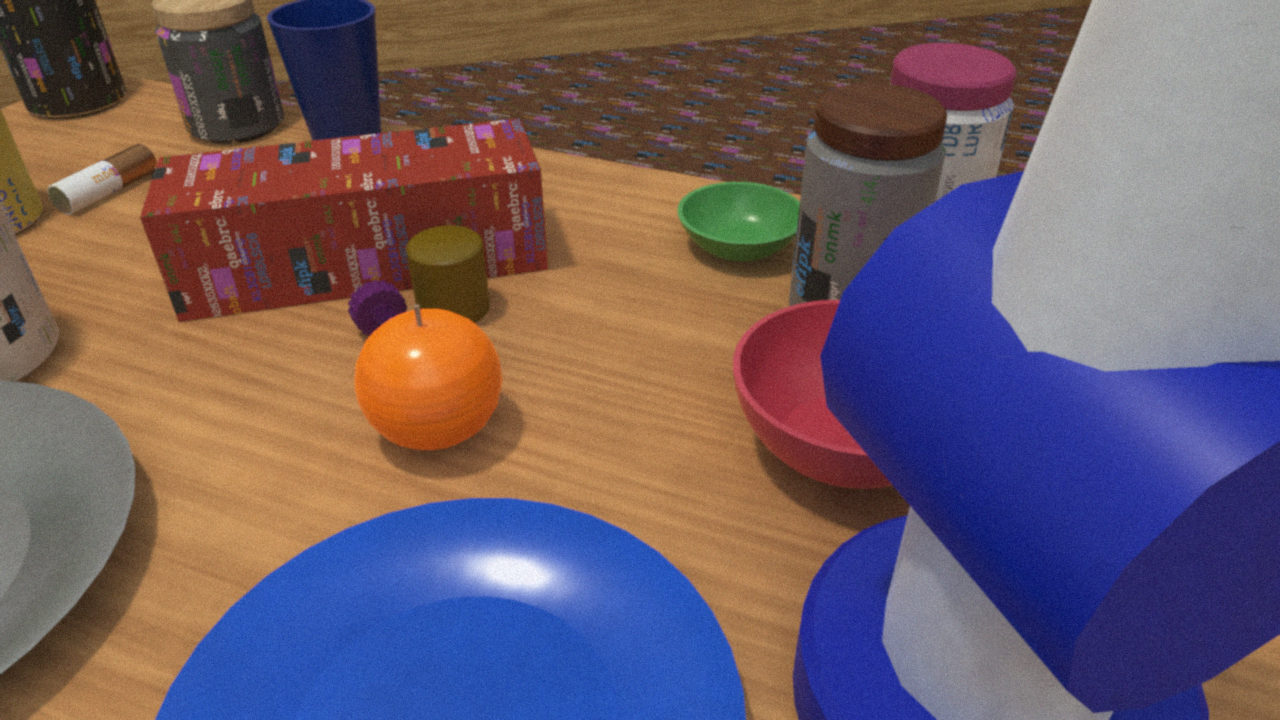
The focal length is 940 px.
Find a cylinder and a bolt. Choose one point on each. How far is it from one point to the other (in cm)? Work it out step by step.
Cylinder: pixel (449, 271), depth ≈ 48.8 cm
Bolt: pixel (375, 305), depth ≈ 49.3 cm
Gap across the image ≈ 4.4 cm
Depth gap = 49.3 − 48.8 = 0.5 cm
Straight-line distance = √(gap across the image² + depth gap²) = √(4.4² + 0.5²) = 4.4 cm
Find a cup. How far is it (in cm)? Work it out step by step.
Pixel: (331, 64)
Edges: (287, 72), (377, 62)
Size in the image = √((377 − 287)² + (72 − 62)²) = 91 px
Actual size ≈ 6.2 cm
Depth = focal length × actual size / size in the image = 940 × 6.2 / 91 = 64.0 cm
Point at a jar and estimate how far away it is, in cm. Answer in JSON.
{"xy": [219, 68], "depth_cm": 66.1}
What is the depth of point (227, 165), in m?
0.521
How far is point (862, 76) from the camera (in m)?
3.337
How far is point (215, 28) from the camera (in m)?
0.649
